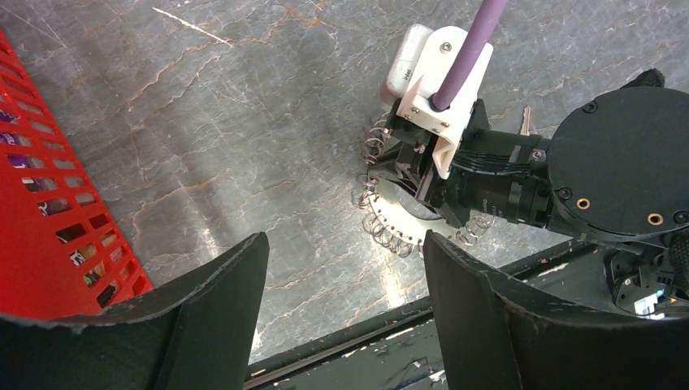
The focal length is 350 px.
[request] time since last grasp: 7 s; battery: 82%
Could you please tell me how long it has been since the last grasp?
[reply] 7 s
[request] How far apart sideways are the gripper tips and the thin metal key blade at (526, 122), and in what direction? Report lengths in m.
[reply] 0.199 meters right.
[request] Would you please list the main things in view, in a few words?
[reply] Red basket, black robot arm, purple rod, wire-ringed disc, gripper fingers
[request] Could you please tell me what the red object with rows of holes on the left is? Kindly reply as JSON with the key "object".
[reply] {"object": "plastic basket"}
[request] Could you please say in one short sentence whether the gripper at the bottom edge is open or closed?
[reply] The gripper is open.
